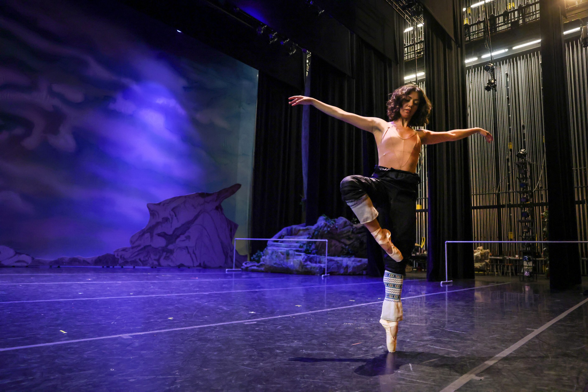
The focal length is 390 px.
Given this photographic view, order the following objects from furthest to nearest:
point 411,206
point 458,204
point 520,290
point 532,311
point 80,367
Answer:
point 458,204 → point 520,290 → point 532,311 → point 411,206 → point 80,367

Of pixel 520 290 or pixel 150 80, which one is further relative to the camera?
pixel 150 80

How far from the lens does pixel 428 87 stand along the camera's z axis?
7387 millimetres

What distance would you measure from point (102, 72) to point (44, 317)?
781 cm

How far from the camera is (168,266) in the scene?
375 inches

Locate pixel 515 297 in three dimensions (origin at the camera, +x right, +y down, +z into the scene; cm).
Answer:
(235, 107, 413)

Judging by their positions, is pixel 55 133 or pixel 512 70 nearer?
pixel 55 133

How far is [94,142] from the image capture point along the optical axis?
8.48m

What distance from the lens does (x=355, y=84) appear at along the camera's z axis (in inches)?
345

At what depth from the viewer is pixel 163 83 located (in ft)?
32.1

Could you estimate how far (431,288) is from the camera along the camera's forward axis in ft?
17.0

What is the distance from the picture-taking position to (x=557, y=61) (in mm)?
6109

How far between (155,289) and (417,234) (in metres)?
9.43

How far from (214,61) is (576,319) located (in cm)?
1023

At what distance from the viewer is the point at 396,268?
186cm

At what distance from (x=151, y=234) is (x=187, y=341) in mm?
8003

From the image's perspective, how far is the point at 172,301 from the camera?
10.6ft

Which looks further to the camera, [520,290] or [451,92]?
[451,92]

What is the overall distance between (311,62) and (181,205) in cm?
500

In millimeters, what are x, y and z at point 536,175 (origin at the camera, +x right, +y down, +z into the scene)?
(6391, -547, 10250)

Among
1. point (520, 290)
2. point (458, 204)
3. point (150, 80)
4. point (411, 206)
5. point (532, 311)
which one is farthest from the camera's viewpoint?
point (150, 80)

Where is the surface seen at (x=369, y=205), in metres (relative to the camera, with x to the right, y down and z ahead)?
(0.34, 0.04, 1.75)

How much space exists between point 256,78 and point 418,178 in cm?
1045
